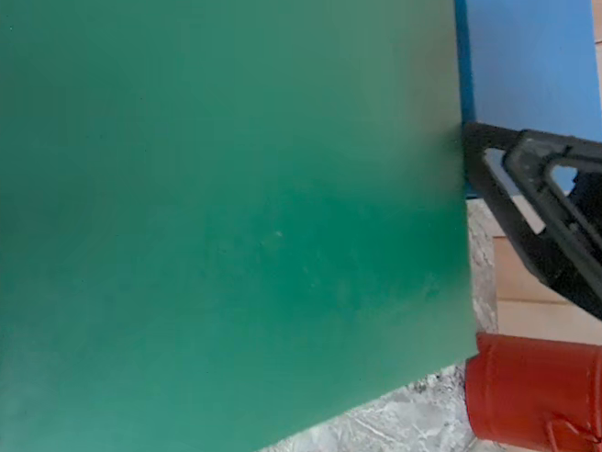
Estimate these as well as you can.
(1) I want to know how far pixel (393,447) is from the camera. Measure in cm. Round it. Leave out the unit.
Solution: 50
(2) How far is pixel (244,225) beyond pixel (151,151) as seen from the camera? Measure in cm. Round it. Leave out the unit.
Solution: 3
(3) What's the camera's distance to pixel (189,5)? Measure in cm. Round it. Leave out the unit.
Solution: 16
